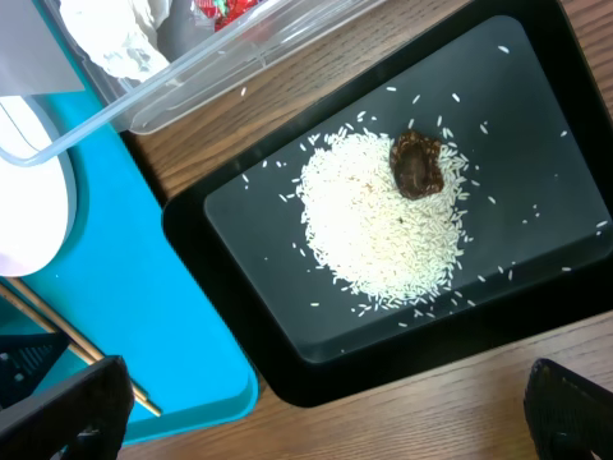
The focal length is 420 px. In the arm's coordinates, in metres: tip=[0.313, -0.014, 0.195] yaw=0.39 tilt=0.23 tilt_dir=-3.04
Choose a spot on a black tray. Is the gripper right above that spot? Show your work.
Black tray: at (325, 353)
Where the gripper would land: (392, 179)
Gap right in the picture ≈ -0.046 m
Gap up in the picture ≈ -0.152 m
Picture right, in the arm's axes = (cos(yaw), sin(yaw)) = (cos(0.39), sin(0.39)) = (0.925, 0.380)
Picture up, in the arm's axes = (-sin(yaw), cos(yaw)) = (-0.380, 0.925)
Move = gap right · picture right + gap up · picture up = -0.046 · (0.925, 0.380) + (-0.152) · (-0.380, 0.925) = (0.015, -0.158) m
Goal = tip + move = (0.313, -0.014) + (0.015, -0.158) = (0.328, -0.172) m
Length of the move = √(0.015² + (-0.158)²) = 0.159 m
Lined up (within 0.02 m)? 0.159 ≥ 0.02, so no
